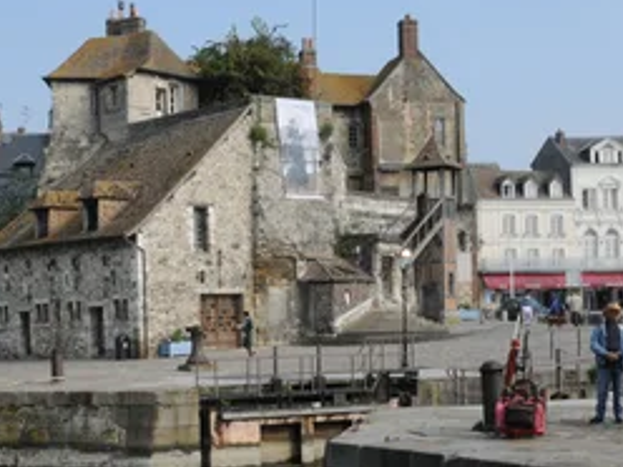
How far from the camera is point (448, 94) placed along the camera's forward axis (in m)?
68.1

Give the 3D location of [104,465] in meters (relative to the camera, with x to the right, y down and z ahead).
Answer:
(-4.84, 5.42, 29.99)

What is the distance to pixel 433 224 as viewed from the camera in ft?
190

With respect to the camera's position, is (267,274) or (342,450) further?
(267,274)

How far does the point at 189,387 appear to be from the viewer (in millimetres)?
30913

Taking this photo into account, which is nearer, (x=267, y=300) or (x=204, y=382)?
(x=204, y=382)

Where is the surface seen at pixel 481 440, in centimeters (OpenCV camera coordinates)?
(228, 279, 1759)

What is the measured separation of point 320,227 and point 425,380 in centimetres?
2157

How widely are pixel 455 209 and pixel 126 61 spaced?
1691 centimetres

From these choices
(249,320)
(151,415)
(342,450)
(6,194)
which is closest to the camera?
(342,450)

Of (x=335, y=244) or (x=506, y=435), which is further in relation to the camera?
(x=335, y=244)

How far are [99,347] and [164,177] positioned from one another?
6.96 meters

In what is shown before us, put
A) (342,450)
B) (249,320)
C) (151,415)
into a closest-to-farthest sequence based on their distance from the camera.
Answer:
(342,450) → (151,415) → (249,320)

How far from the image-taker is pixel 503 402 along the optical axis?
18.2 m

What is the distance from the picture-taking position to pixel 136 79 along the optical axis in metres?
60.4

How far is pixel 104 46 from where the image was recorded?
6420cm

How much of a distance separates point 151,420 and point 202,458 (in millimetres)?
1518

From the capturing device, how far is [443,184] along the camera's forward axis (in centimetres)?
6136

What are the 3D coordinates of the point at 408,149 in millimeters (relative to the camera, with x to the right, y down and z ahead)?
(4776, -4152, 65836)

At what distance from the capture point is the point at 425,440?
17.7 metres

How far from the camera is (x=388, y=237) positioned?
57.2m

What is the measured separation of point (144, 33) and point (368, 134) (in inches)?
472

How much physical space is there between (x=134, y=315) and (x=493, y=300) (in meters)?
38.1
